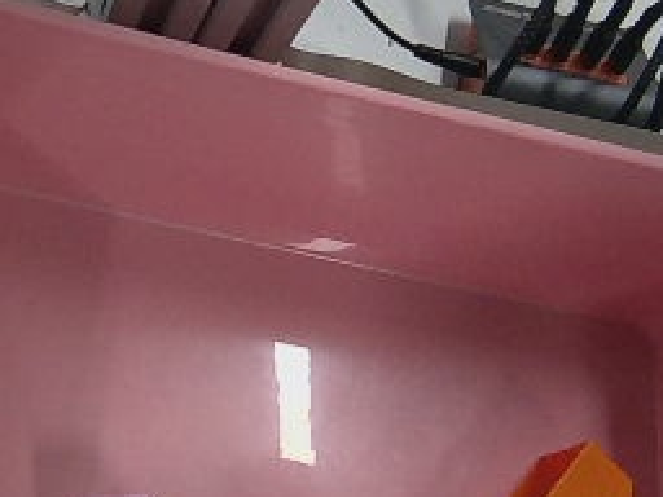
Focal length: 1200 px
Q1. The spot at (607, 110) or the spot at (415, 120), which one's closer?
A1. the spot at (415, 120)

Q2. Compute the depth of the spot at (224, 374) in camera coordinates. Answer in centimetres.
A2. about 40.2 centimeters

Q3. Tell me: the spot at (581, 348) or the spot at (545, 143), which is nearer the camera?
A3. the spot at (545, 143)

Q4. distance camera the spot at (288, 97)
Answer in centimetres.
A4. about 34.1 centimeters

